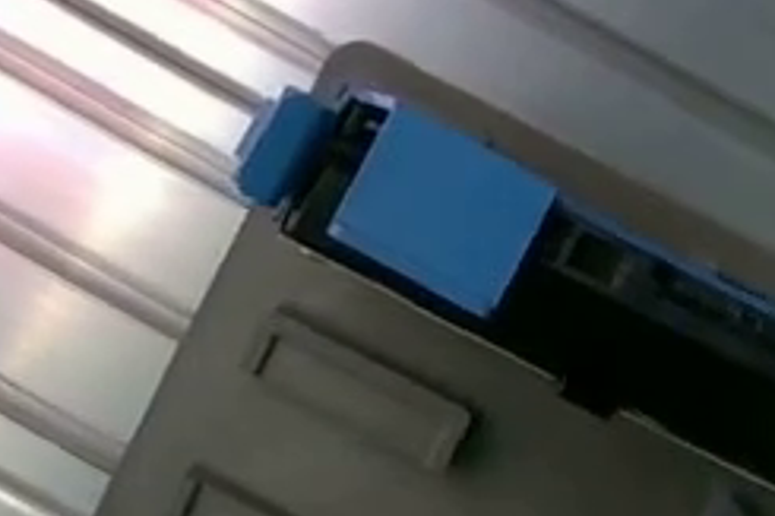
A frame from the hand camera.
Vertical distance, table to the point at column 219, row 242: 0.0 cm
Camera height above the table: 33.3 cm
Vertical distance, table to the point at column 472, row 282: 15.9 cm
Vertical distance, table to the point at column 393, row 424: 1.6 cm
